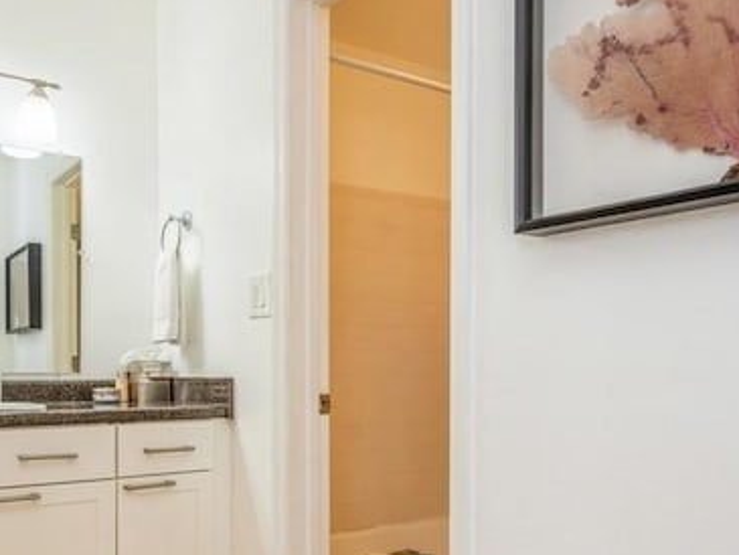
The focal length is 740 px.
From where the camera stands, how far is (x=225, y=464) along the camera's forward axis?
2206mm

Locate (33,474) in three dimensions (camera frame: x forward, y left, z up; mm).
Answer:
(1838, 882, -517)

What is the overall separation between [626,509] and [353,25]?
215cm

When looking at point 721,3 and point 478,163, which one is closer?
point 721,3

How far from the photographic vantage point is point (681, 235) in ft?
3.83

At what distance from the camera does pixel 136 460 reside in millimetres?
2020

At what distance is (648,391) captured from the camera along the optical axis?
1.19m

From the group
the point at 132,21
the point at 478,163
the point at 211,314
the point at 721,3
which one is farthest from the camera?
the point at 132,21

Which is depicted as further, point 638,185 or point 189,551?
point 189,551

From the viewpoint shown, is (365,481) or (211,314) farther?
(365,481)

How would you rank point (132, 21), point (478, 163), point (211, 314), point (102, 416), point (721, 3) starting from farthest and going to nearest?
point (132, 21)
point (211, 314)
point (102, 416)
point (478, 163)
point (721, 3)

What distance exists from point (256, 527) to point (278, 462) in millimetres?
240

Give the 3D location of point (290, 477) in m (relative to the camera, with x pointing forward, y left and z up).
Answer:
(1.98, 0.22, -0.55)

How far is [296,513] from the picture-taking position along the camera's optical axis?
78.2 inches

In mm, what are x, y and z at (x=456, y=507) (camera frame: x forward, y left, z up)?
(1481, -171, -460)

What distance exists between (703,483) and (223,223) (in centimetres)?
161

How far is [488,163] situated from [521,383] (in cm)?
43

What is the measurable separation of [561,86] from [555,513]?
733mm

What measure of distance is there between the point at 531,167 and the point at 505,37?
0.28m

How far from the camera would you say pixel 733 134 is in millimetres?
1105

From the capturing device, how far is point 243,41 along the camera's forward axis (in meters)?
2.29

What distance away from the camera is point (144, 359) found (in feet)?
8.14

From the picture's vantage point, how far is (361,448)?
9.45 ft
